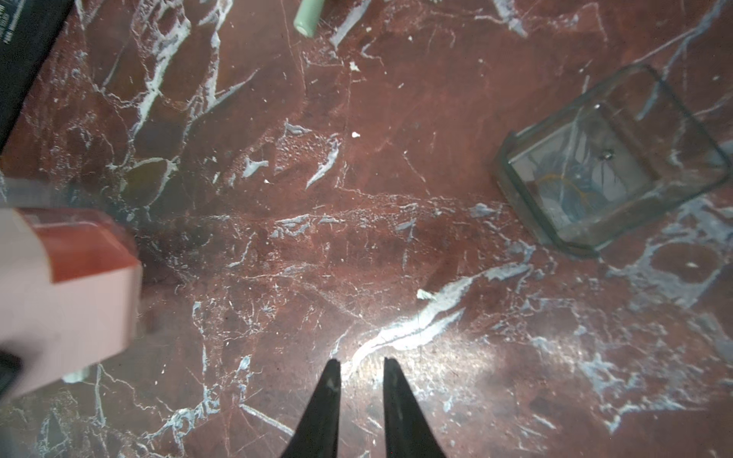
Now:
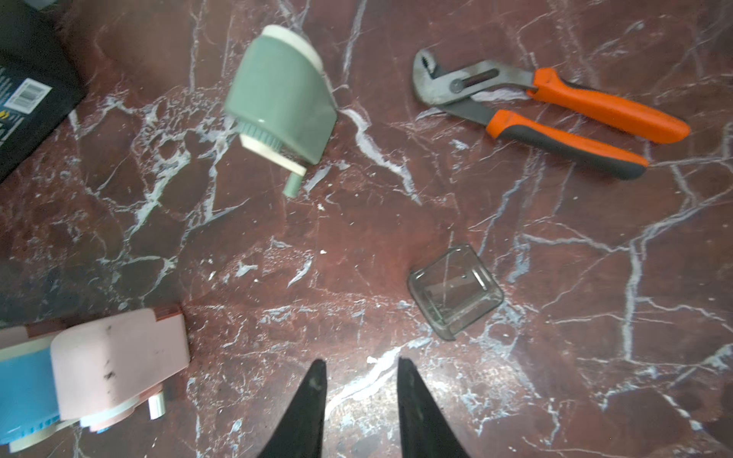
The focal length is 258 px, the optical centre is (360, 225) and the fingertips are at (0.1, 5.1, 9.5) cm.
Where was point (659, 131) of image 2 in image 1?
out of view
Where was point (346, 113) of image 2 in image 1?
out of view
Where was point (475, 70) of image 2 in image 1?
out of view
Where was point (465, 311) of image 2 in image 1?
[601, 220]
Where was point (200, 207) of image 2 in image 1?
[202, 90]
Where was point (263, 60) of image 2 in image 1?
out of view
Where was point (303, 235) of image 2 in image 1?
[328, 113]
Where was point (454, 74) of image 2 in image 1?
out of view
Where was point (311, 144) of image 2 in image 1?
out of view
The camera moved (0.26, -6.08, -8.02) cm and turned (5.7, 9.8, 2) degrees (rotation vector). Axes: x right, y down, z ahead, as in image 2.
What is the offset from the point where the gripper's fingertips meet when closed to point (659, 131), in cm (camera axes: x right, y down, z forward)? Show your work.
In image 1: out of view, so can't triangulate
Estimated depth ≈ 18.5 cm
Right of the camera ≈ 21.6 cm
Down from the camera ≈ -6.3 cm
From the fingertips = (right, down, depth) - fingertips = (21.6, -6.3, 18.5) - (0.1, 5.1, 9.5) = (21.5, -11.4, 9.0) cm
Would the fingertips close on that exact spot? no
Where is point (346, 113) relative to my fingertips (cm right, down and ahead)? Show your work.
In image 1: out of view, so can't triangulate
Estimated depth ≈ 25.1 cm
Right of the camera ≈ -1.3 cm
Down from the camera ≈ -10.1 cm
From the fingertips = (right, down, depth) - fingertips = (-1.3, -10.1, 25.1) - (0.1, 5.1, 9.5) = (-1.4, -15.2, 15.6) cm
Would the fingertips close on that exact spot? no
